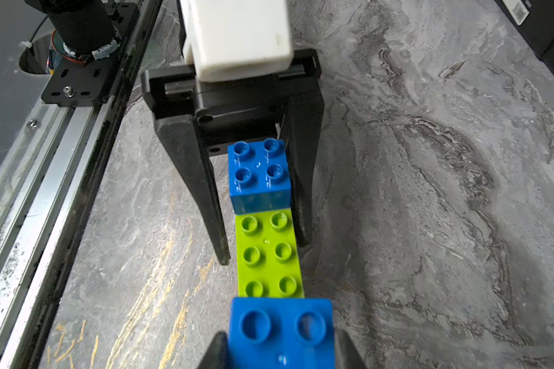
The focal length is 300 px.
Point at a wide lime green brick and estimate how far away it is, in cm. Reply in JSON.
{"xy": [267, 250], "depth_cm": 15.2}
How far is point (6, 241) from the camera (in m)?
0.27
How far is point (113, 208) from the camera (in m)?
0.29
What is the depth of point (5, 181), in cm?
29.9
